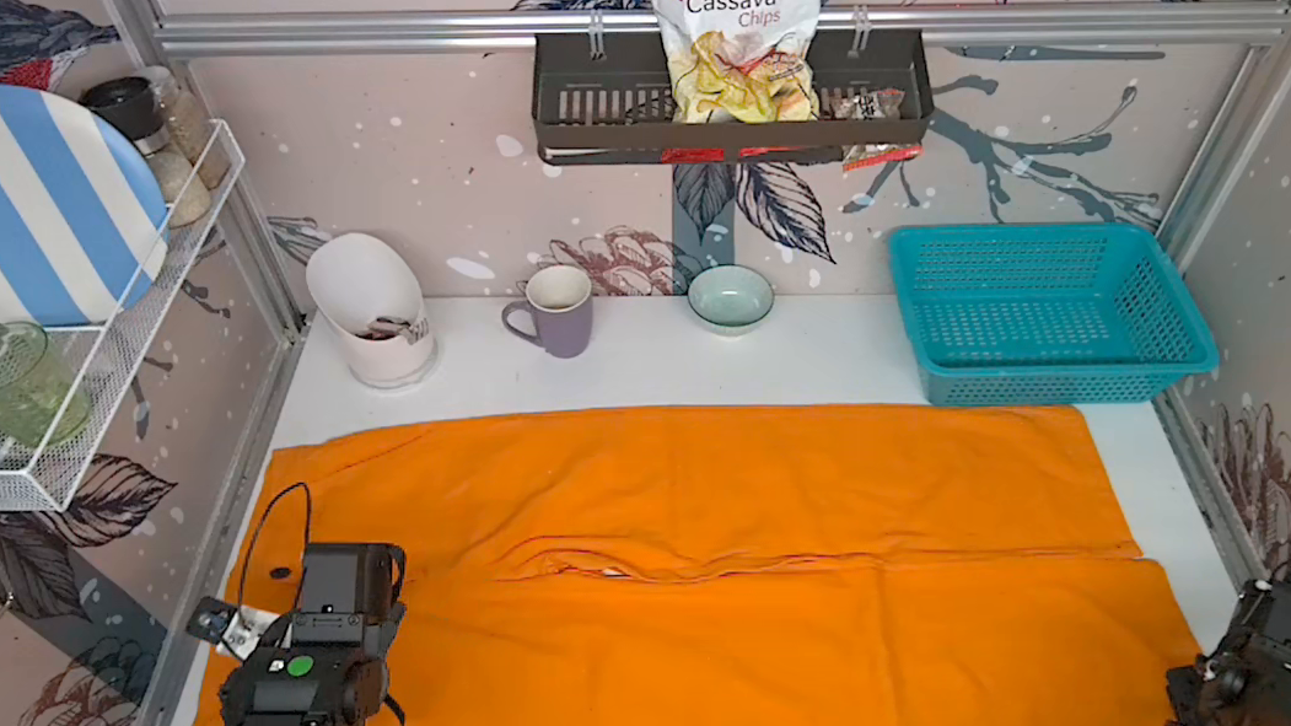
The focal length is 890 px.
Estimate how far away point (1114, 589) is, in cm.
96.9
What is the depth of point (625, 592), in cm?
95.6
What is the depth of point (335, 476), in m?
1.068
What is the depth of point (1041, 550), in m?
0.988
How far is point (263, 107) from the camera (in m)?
1.044
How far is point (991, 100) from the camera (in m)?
1.069
